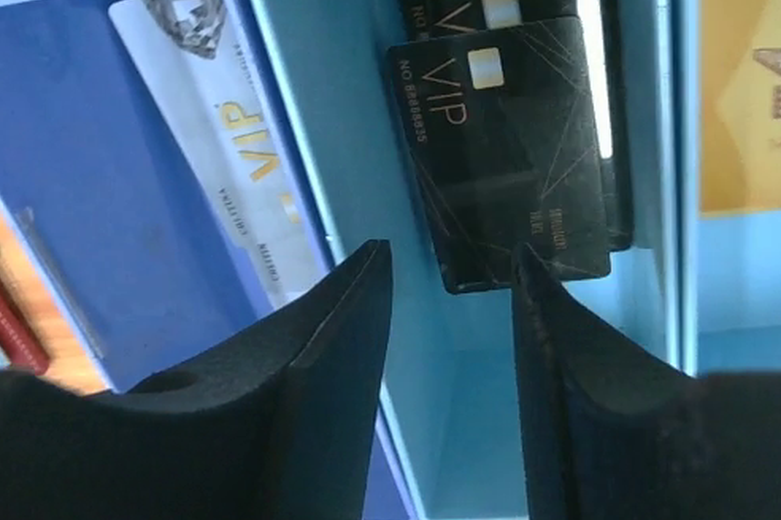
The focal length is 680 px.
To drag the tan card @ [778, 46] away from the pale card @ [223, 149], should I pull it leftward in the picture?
no

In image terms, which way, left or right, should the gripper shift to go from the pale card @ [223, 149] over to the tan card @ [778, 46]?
right

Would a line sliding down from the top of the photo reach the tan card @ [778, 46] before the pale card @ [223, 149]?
yes

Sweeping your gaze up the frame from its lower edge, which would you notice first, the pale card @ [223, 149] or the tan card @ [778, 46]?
the pale card

